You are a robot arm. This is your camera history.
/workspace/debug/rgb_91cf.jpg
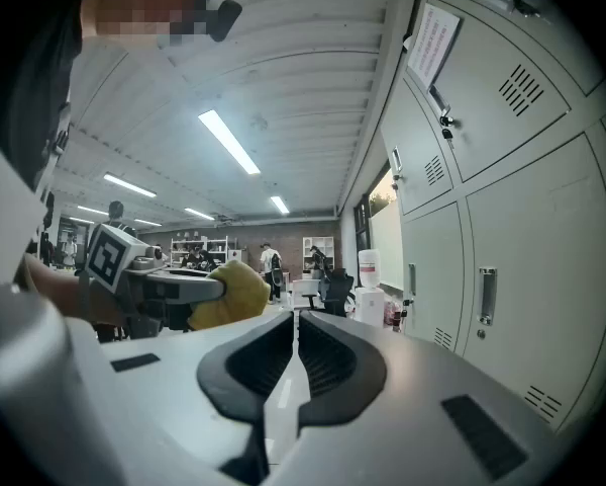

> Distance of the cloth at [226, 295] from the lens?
0.6 ft
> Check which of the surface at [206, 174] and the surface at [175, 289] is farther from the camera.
the surface at [206, 174]
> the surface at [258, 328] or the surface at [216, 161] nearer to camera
the surface at [258, 328]
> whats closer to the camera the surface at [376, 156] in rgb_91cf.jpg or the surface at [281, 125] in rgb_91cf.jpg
the surface at [281, 125] in rgb_91cf.jpg
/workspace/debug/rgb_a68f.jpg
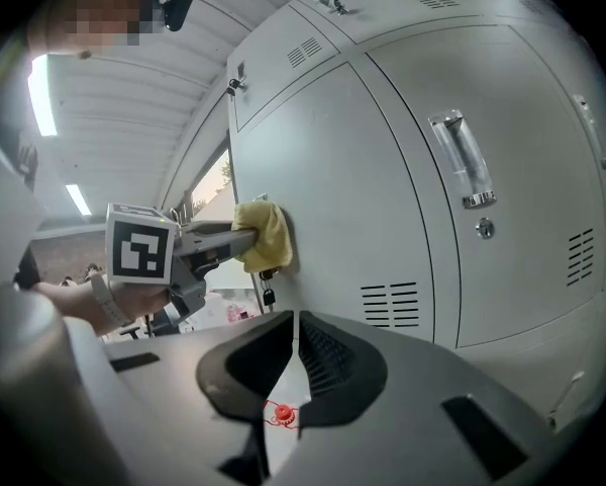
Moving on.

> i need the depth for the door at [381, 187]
0.5 ft
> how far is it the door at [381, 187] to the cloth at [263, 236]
0.6 ft
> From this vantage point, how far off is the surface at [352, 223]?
0.6 ft
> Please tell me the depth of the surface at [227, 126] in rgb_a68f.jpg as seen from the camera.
4.5 ft
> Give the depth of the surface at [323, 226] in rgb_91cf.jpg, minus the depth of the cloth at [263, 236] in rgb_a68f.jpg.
14.1 ft
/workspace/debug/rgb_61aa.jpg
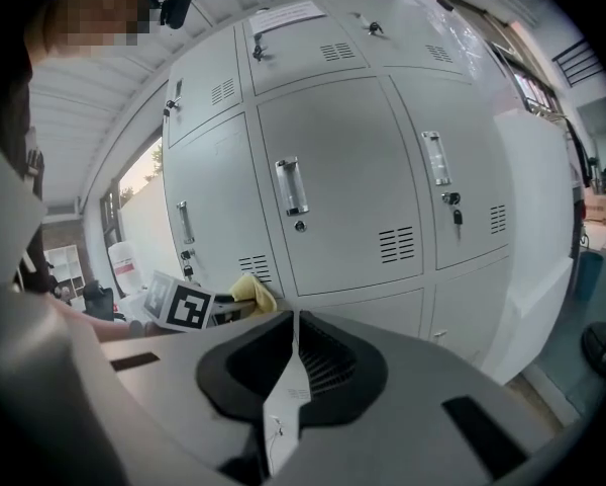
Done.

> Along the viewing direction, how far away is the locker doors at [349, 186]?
0.8 ft
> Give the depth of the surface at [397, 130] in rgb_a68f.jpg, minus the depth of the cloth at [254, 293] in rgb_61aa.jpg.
-0.6 ft
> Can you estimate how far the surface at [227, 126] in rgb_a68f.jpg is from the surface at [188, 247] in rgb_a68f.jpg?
6.4 ft
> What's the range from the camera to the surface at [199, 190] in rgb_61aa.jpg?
1.0 ft
